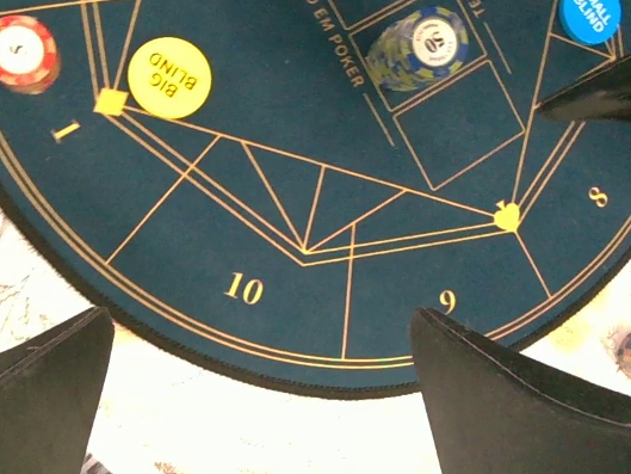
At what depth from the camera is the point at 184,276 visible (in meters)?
0.323

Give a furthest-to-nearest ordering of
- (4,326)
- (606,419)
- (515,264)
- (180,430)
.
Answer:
(515,264)
(180,430)
(4,326)
(606,419)

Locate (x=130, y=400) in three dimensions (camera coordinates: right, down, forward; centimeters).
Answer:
(-11.9, 10.5, 31.6)

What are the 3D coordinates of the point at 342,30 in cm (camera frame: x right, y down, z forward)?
(1.8, -14.1, 35.6)

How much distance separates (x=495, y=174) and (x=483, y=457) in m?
0.314

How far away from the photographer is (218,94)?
0.331 meters

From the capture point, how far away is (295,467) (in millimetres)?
347

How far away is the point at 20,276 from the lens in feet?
0.981

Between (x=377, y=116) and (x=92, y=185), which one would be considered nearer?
(x=92, y=185)

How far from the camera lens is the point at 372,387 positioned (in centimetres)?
35.8

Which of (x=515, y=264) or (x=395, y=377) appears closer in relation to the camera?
(x=395, y=377)

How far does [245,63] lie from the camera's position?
33.6cm

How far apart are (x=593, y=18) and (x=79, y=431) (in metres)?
0.446

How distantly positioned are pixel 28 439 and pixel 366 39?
1.092ft

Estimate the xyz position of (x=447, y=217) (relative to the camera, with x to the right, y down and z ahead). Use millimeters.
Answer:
(93, -13, 376)

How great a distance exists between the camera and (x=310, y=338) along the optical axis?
346mm

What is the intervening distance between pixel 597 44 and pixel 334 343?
30.6cm

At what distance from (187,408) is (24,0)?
0.274 metres

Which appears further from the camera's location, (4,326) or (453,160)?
(453,160)

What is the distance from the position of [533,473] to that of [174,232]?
10.70 inches

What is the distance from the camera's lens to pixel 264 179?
33.9 cm

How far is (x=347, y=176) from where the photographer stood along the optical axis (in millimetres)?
355

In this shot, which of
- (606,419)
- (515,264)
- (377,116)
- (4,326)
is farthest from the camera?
(515,264)
